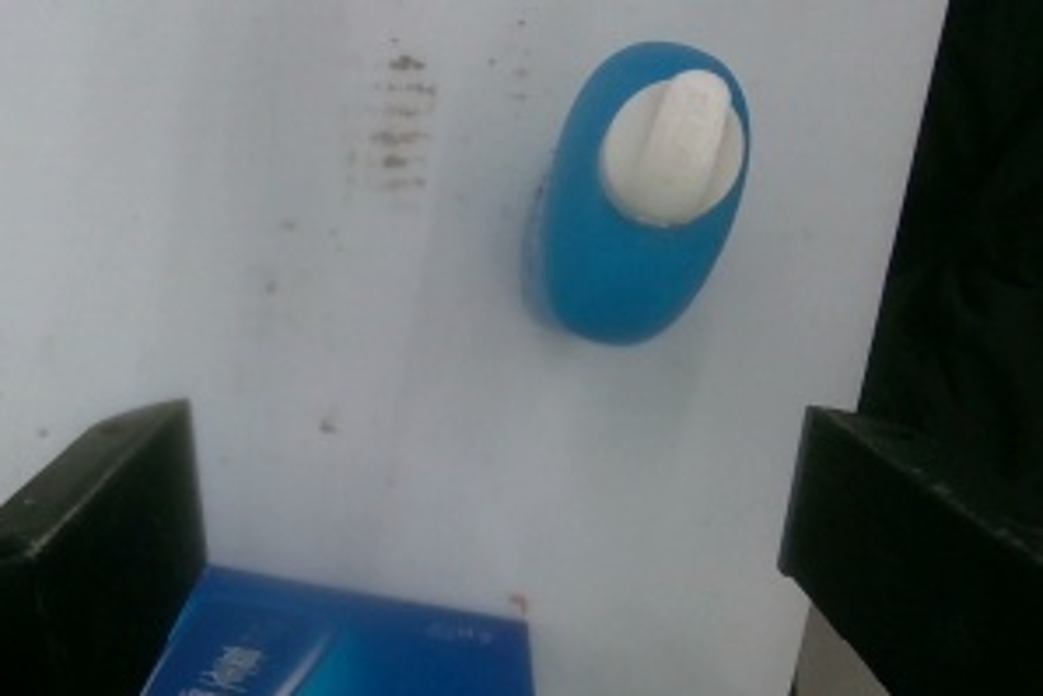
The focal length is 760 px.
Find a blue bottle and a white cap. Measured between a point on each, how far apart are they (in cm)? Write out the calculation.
Blue bottle: pixel (642, 201), depth ≈ 18.3 cm
White cap: pixel (670, 145), depth ≈ 17.3 cm
Offset across the image ≈ 1.0 cm
Depth offset = 18.3 − 17.3 = 1.0 cm
Total distance = √(offset across the image² + depth offset²) = √(1.0² + 1.0²) = 1.4 cm
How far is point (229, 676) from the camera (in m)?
0.299
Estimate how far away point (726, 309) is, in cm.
36.6
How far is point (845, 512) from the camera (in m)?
0.089
